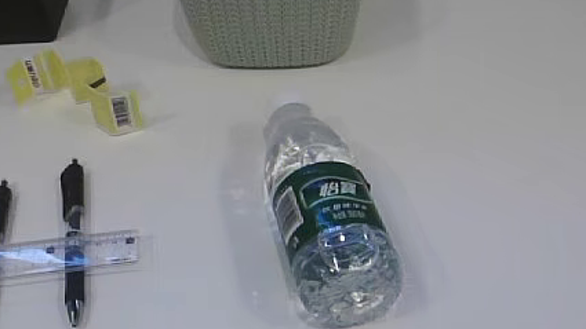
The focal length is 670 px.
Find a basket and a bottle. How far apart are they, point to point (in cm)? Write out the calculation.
Basket: at (268, 4), depth ≈ 49.7 cm
Bottle: at (331, 220), depth ≈ 36.9 cm
Offset across the image ≈ 17.0 cm
Depth offset = 49.7 - 36.9 = 12.8 cm
Straight-line distance = sqrt(offset across the image^2 + depth offset^2) = sqrt(17.0^2 + 12.8^2) = 21.3 cm
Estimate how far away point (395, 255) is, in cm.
36.9
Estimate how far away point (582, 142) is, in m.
0.479
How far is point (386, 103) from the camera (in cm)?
52.0
